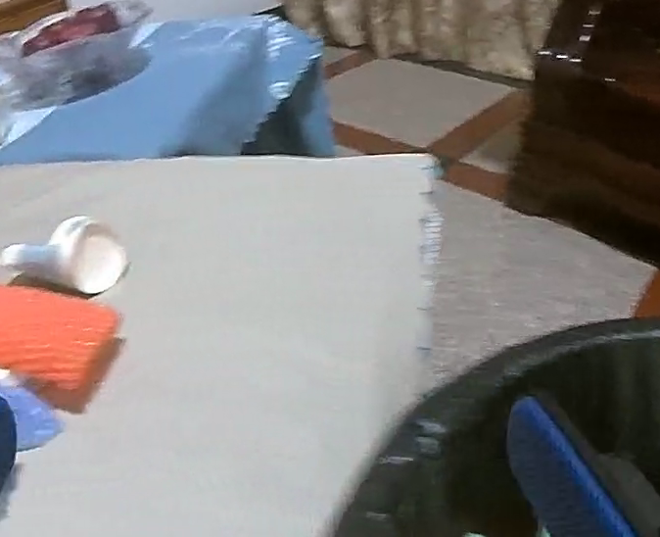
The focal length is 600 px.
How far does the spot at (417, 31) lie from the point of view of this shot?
217.6cm
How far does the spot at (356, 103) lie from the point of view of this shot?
191.8cm
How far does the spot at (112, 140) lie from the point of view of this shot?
62.7cm
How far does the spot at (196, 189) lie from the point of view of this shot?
51.6cm
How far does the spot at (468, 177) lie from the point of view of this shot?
148.9cm
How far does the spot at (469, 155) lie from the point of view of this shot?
158.1cm
